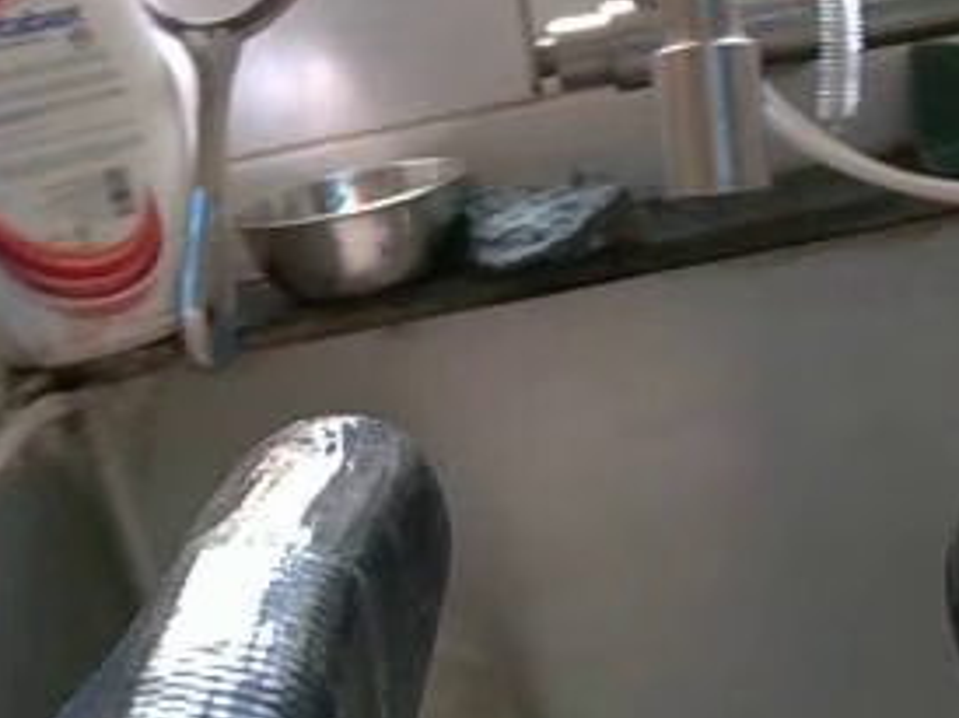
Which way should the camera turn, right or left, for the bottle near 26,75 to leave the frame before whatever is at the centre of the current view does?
Right.
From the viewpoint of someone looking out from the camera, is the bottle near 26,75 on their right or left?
Left.
